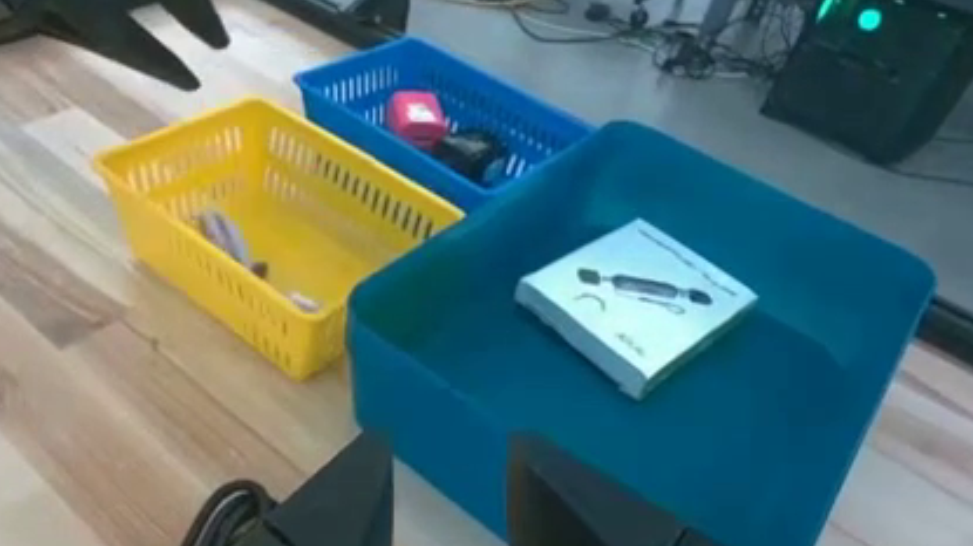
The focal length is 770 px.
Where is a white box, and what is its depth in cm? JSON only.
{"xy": [638, 301], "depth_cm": 40.2}
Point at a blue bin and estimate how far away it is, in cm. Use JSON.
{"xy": [732, 448], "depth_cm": 36.4}
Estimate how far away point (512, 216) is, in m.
0.39
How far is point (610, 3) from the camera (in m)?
3.06
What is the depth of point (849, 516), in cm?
34.4
